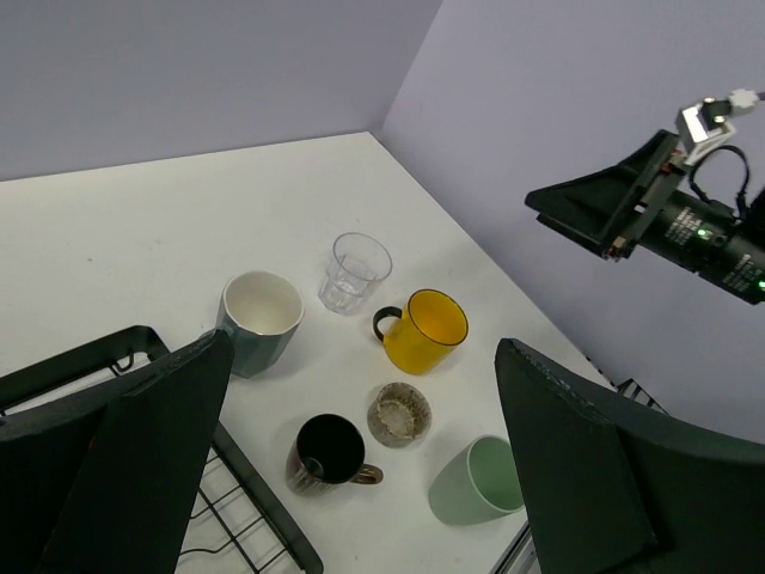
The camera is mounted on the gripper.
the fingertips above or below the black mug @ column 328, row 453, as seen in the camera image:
above
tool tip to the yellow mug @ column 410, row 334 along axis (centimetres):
25.0
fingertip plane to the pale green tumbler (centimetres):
4.8
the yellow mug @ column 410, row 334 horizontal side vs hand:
right
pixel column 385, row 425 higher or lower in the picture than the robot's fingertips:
lower
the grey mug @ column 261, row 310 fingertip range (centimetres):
38.4
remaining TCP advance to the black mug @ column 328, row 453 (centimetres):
9.5
